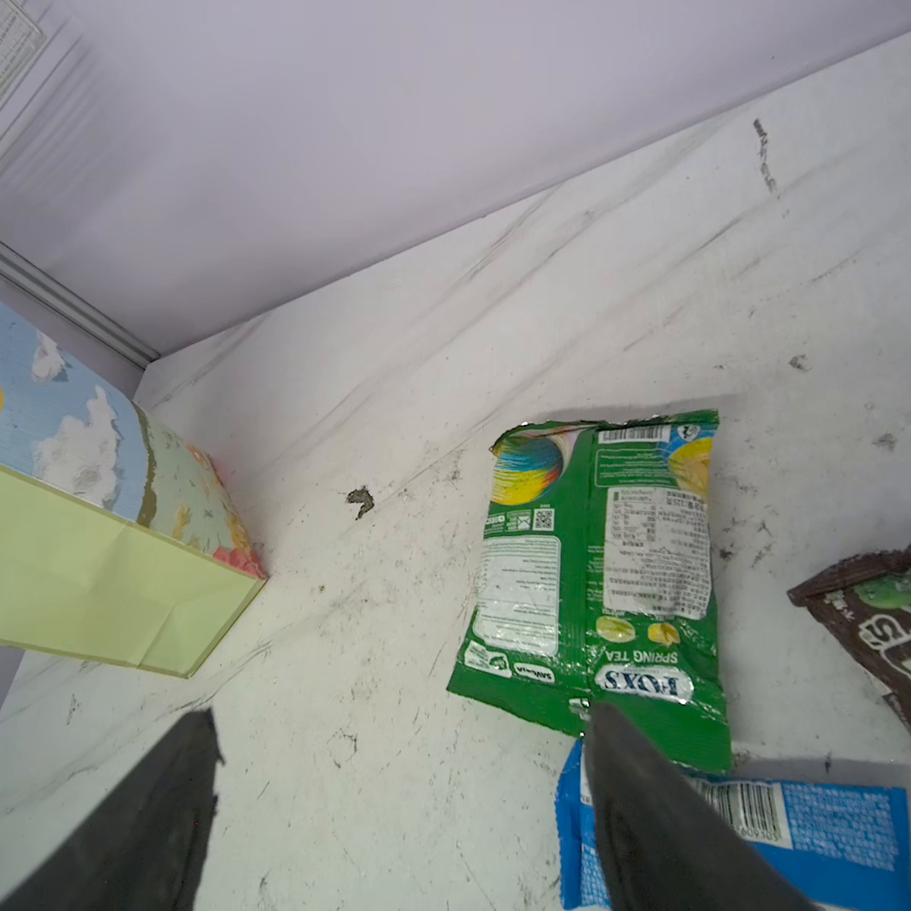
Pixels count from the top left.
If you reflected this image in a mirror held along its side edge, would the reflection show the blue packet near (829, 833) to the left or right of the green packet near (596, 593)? Left
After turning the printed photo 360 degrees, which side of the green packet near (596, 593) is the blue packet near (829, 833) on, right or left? Right
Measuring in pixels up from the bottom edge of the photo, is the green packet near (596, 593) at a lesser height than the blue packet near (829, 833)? No
